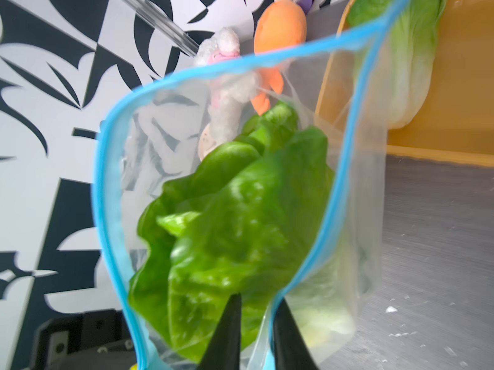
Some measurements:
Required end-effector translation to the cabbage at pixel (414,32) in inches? 6.8 inches right / 5.1 inches up / 8.9 inches forward.
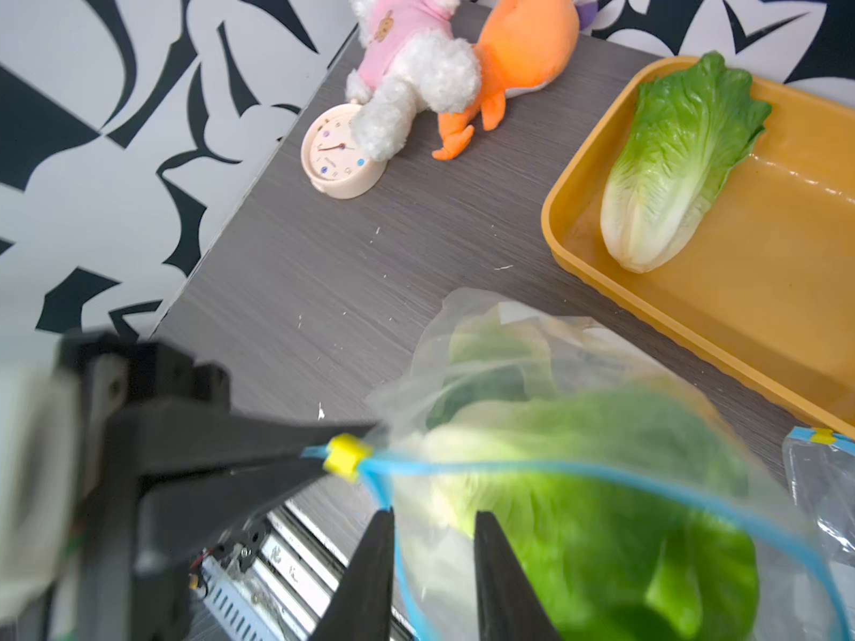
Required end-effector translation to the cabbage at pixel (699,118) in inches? 8.8 inches right / 3.8 inches up / 11.7 inches forward.
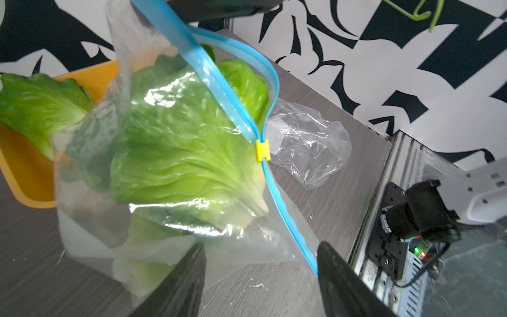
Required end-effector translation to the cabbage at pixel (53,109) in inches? 12.1 inches left / 0.8 inches up / 8.0 inches forward.
